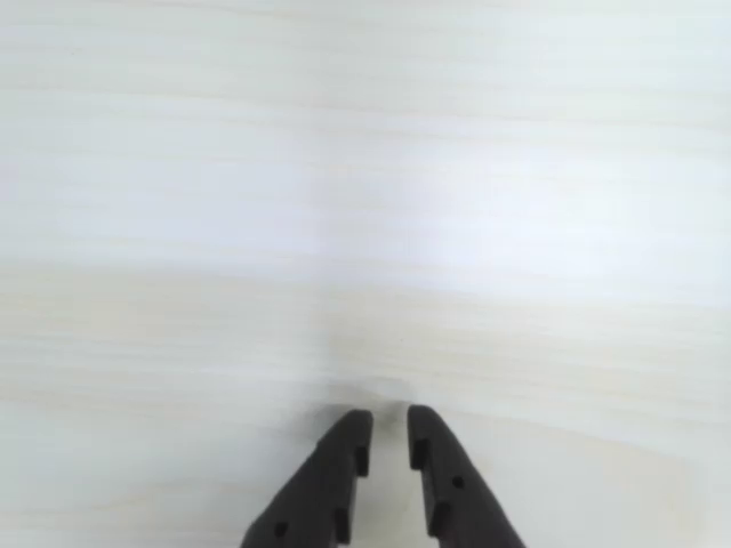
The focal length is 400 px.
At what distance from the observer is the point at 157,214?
136 millimetres

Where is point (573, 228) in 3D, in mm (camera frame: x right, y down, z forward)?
(79, -23, 131)

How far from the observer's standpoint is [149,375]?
0.448 ft

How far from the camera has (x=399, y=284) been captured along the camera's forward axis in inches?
5.25

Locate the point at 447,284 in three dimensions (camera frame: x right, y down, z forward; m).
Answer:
(0.038, -0.005, 0.133)

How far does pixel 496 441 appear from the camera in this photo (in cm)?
13.3

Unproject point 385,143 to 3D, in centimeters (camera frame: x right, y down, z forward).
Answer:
(1.7, -5.2, 13.2)

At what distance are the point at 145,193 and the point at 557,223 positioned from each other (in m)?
0.139

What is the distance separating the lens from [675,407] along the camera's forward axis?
0.130 metres

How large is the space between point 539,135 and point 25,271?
18.0cm

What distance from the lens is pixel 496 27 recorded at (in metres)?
0.130

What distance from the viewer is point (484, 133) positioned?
131 millimetres

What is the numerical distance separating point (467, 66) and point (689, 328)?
0.113 metres

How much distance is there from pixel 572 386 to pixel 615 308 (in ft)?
0.095

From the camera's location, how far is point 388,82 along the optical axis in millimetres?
131

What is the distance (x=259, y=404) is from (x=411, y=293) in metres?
0.064

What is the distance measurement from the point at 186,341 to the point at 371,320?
63 mm

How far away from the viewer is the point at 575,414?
132mm
